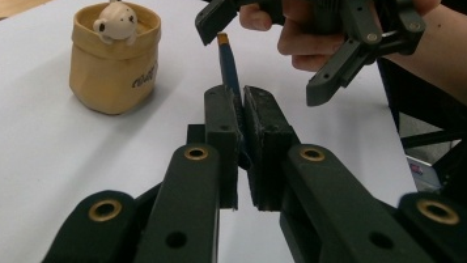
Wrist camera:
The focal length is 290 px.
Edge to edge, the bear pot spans 0.073 m.
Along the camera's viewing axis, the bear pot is 0.227 m out.
